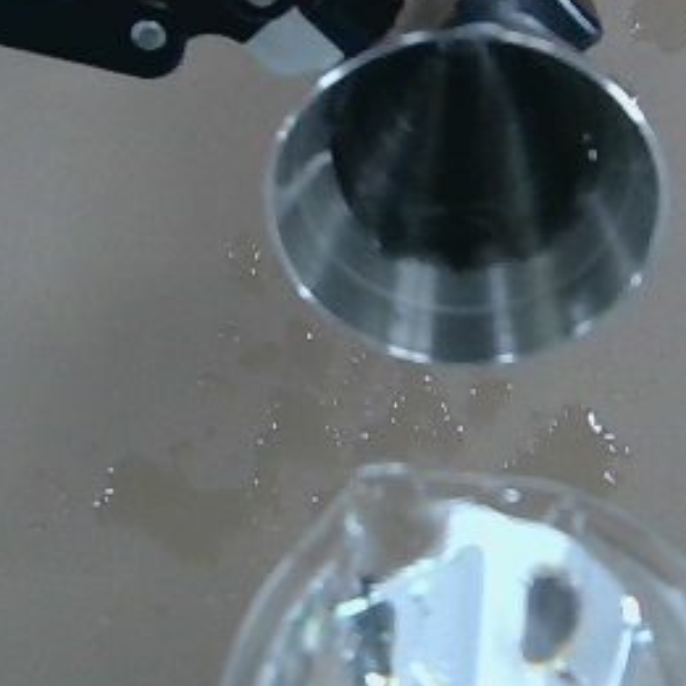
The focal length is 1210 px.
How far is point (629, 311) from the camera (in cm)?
38.7
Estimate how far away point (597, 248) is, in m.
0.157
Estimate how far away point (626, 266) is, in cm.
15.1
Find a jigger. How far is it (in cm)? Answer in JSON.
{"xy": [471, 201], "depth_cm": 16.6}
